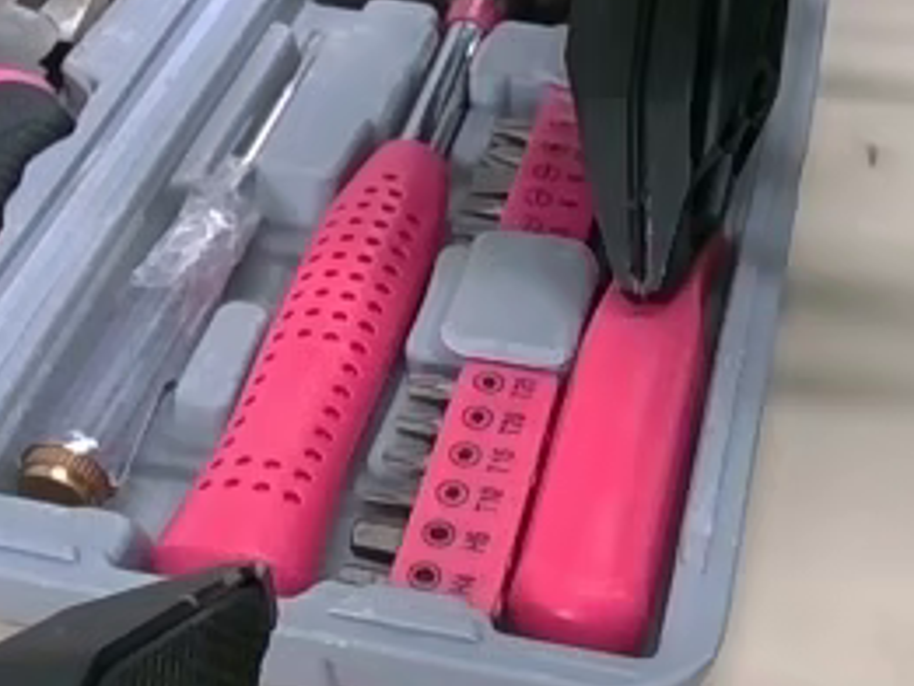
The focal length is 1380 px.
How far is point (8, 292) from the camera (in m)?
0.226
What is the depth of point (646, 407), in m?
0.212
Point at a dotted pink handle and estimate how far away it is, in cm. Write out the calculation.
Location: (264, 498)
Opposite edges: (264, 343), (377, 399)
Span in the image = √((377 - 264)² + (399 - 343)²) = 126 px
True span ≈ 2.0 cm
Depth = focal length · true span / span in the image = 1380 · 2.0 / 126 = 21.9 cm
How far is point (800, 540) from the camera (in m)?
0.228
